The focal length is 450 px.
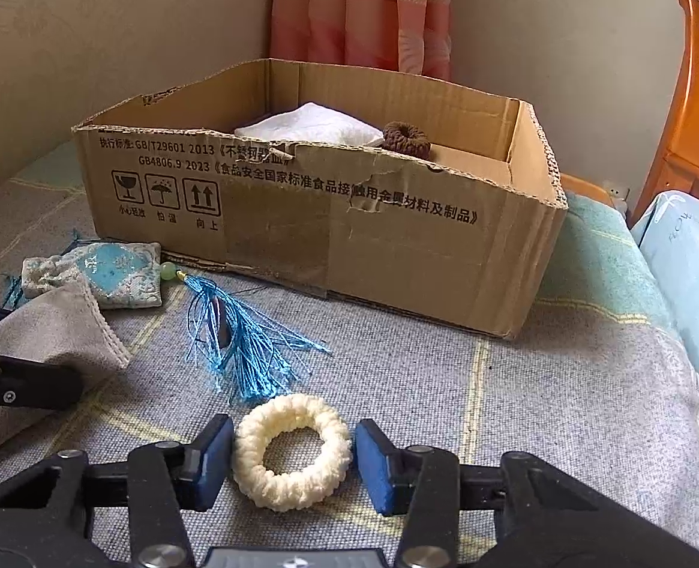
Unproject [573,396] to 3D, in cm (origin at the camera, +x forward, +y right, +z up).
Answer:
(19.0, 10.9, -5.1)

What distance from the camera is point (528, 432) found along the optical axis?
17.4cm

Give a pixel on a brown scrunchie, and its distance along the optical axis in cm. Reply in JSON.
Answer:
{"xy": [405, 137], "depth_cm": 34.0}

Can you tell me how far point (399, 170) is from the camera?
173 millimetres

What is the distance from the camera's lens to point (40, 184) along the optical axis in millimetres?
310

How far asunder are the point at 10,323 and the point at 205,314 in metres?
0.09

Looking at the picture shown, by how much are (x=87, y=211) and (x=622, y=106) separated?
123.0cm

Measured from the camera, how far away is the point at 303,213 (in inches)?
7.77

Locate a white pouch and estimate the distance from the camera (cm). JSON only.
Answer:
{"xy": [311, 129], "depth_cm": 33.1}

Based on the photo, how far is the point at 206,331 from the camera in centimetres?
19.9

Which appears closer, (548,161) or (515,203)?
(515,203)

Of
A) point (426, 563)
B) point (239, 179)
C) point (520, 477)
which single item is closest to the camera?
point (426, 563)

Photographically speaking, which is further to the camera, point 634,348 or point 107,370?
point 634,348

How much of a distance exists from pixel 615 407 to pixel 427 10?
2.813 ft

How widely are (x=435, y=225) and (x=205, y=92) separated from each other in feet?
0.77

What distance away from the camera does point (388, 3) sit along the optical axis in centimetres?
69.4

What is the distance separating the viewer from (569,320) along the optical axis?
23.1 cm

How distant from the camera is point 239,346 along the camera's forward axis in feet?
0.61

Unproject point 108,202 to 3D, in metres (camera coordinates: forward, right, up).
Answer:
(0.225, -0.135, 0.049)

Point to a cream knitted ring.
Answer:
[291,453]
